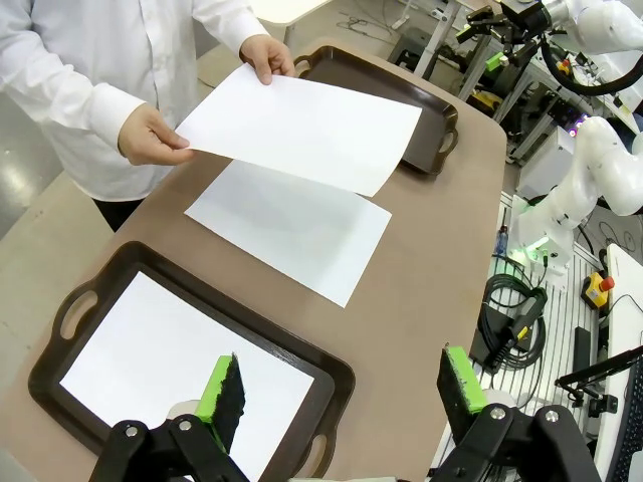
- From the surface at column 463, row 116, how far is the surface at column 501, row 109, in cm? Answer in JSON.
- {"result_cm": 134}
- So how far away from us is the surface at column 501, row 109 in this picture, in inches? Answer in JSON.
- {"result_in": 75}
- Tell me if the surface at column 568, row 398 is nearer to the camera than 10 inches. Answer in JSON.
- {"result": false}
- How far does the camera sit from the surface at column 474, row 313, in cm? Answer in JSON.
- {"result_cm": 60}
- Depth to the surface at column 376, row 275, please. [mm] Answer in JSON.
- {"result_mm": 589}
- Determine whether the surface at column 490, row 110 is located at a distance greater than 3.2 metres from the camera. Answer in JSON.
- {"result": false}
